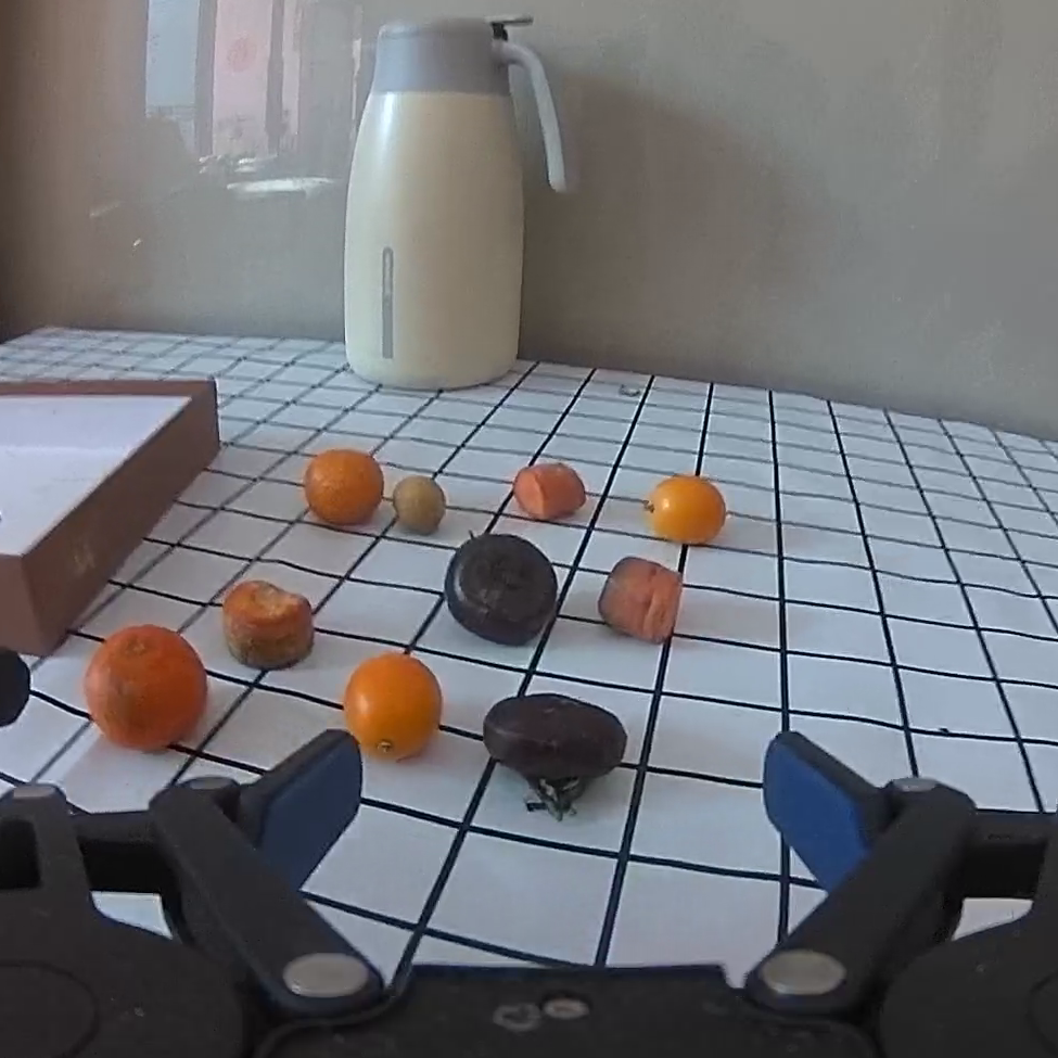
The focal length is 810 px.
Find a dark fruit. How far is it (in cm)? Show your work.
Position in the image: (499, 586)
Edge pixels: (450, 562), (553, 613)
Size in the image = sqrt((553 - 450)^2 + (613 - 562)^2) = 115 px
Physical size ≈ 4.4 cm
Distance = focal length * physical size / size in the image = 810 * 4.4 / 115 = 31.0 cm
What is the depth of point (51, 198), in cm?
69.1
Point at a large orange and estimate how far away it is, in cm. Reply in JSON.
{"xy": [143, 685], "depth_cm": 22.6}
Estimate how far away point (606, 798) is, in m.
0.241
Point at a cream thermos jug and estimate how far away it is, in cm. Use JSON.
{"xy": [433, 190], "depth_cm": 50.0}
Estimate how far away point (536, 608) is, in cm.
30.5
